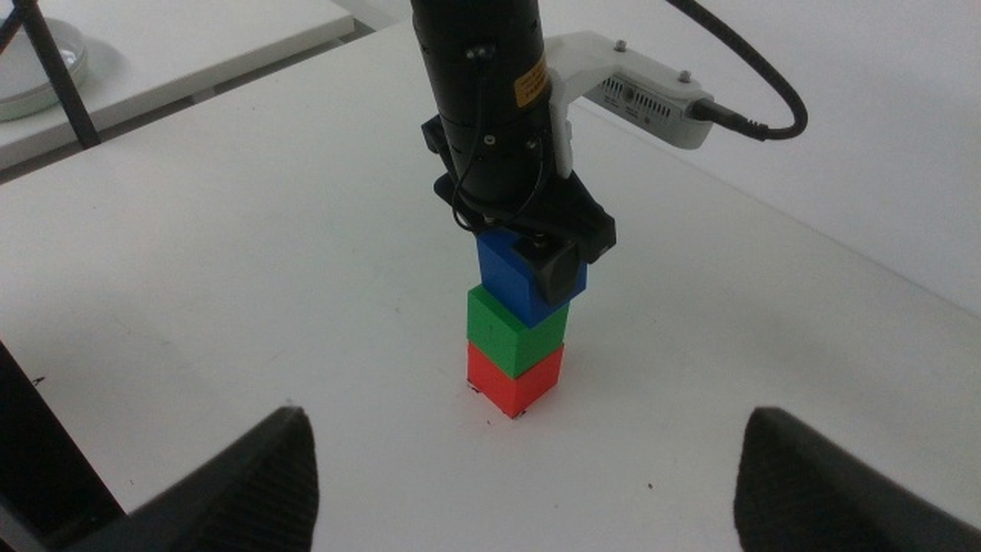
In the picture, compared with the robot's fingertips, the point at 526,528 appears lower.
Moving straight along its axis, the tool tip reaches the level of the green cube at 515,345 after 12.0 in.
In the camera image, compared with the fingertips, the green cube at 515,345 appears higher.
